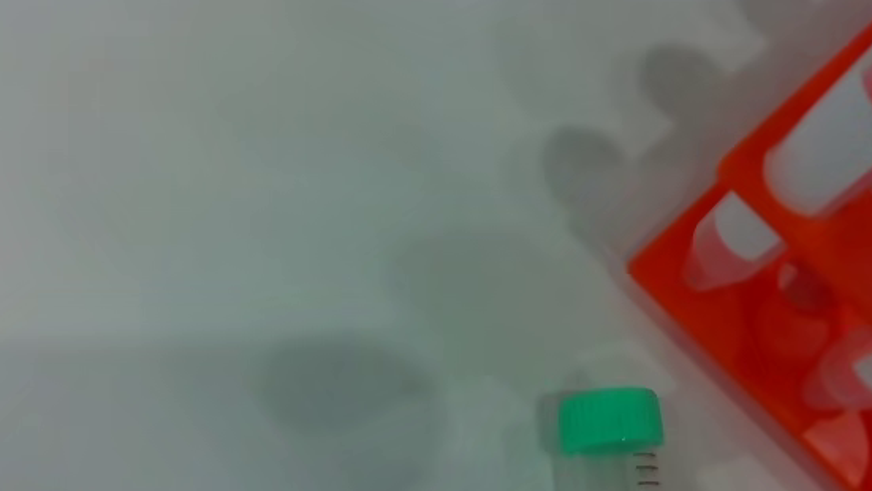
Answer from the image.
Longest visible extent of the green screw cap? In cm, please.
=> 2.1 centimetres.
